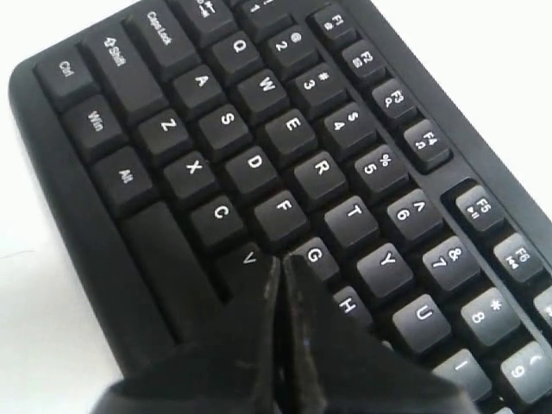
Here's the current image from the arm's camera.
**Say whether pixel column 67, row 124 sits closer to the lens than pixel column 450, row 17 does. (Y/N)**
Y

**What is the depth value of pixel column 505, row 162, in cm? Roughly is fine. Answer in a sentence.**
That's 17 cm.

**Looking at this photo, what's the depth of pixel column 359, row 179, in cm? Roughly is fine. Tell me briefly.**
Somewhere near 15 cm.

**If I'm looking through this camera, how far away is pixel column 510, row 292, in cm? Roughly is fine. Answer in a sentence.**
Pixel column 510, row 292 sits about 14 cm away.

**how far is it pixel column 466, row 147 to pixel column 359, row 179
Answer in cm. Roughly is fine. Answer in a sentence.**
I get 4 cm.

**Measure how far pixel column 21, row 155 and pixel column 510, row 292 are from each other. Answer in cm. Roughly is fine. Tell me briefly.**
18 cm or so.

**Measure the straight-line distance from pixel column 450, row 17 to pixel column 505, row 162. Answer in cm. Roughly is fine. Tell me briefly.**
Around 7 cm.

